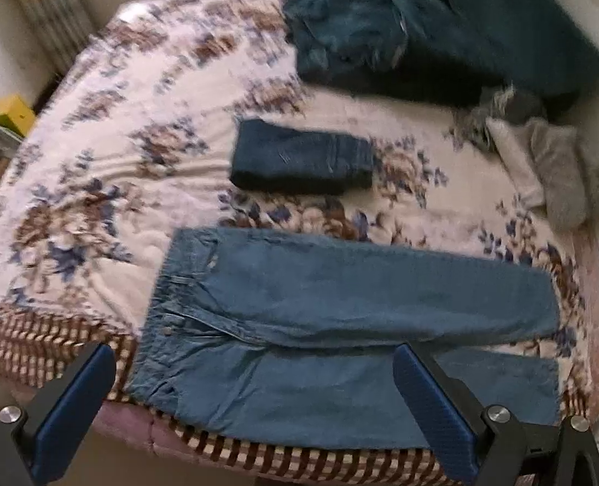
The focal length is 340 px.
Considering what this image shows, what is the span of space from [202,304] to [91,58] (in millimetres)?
1158

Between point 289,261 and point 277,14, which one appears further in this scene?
point 277,14

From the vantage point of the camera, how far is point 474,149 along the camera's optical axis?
30.06 inches

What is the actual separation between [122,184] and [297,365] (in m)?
0.57

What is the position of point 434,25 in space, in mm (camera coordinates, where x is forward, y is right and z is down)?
(752, 406, -603)

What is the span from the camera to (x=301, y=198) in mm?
689

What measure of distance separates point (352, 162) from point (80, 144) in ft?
2.44

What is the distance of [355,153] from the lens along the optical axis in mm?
692

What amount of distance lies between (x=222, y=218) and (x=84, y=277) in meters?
0.33

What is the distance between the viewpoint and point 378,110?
31.88 inches

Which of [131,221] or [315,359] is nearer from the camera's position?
[315,359]

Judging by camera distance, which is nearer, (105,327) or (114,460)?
(105,327)

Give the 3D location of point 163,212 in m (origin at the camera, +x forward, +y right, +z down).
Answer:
(0.672, -0.287, -0.065)

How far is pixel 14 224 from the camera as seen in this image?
67.0 centimetres

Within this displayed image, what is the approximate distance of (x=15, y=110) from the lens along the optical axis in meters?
1.18

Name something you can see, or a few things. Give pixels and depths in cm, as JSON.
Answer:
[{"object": "floral bedspread", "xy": [98, 179], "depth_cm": 71.9}]

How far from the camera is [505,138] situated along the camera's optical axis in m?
0.71

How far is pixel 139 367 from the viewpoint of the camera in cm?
51.2
